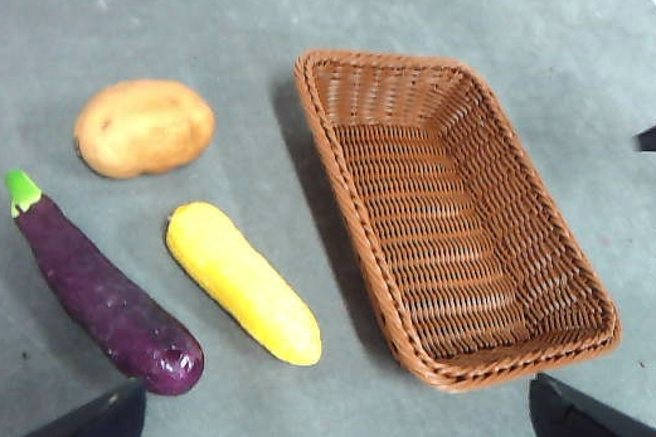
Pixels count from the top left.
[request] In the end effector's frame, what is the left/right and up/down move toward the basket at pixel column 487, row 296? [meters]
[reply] 0.122 meters right; 0.105 meters down
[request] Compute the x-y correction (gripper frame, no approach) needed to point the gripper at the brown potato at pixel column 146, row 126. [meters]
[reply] 0.127 meters left; 0.034 meters up
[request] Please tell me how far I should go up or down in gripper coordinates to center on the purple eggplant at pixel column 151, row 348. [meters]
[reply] 0.074 meters down
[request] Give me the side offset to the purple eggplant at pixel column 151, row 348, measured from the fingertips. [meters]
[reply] 0.104 meters left
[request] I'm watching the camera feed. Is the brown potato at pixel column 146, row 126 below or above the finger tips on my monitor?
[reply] above
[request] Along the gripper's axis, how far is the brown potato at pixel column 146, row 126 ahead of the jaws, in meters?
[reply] about 0.275 meters
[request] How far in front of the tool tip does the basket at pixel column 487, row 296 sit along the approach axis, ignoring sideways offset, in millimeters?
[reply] about 319 millimeters
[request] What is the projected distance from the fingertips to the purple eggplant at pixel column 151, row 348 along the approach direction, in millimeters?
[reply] about 168 millimeters
